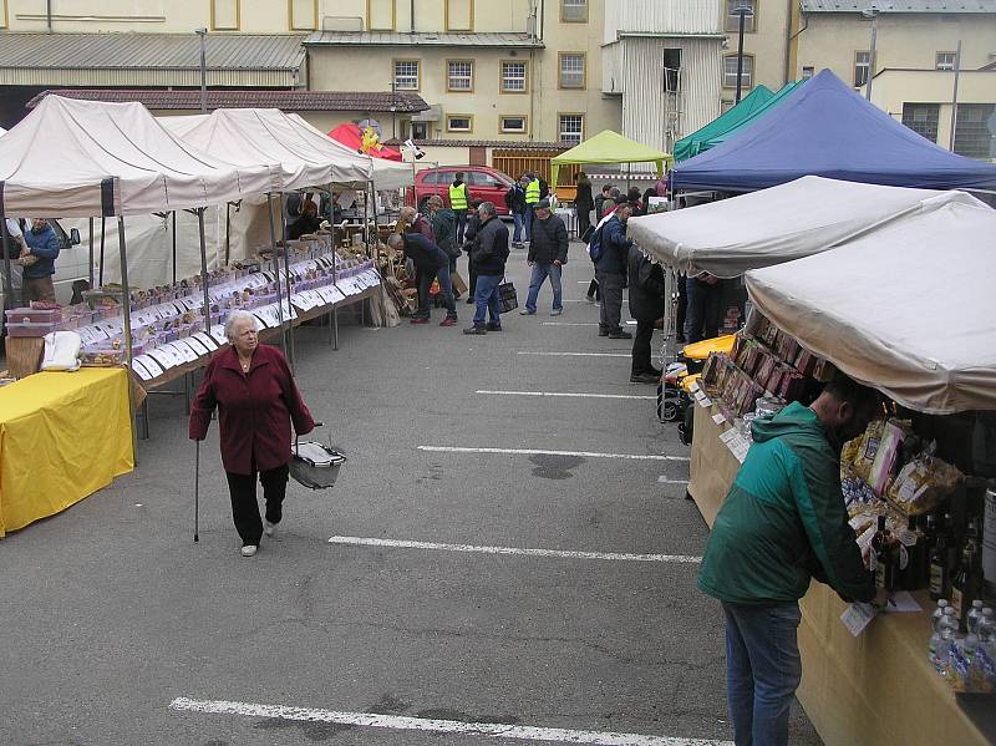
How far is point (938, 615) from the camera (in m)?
4.018
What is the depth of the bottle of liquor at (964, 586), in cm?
403.9
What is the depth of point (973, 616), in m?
3.883
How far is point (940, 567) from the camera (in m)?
4.336
